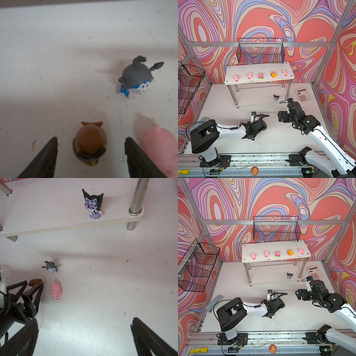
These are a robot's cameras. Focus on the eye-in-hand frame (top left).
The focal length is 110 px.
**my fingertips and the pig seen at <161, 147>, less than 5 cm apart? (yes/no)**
No.

